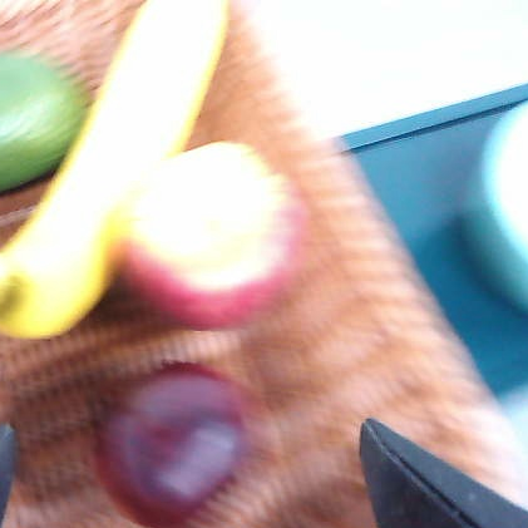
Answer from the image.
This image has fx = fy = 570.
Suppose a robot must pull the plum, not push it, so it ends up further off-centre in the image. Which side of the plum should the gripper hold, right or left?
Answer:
Left.
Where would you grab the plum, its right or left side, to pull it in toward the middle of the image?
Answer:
Right.
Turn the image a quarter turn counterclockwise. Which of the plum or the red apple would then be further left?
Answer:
The red apple.
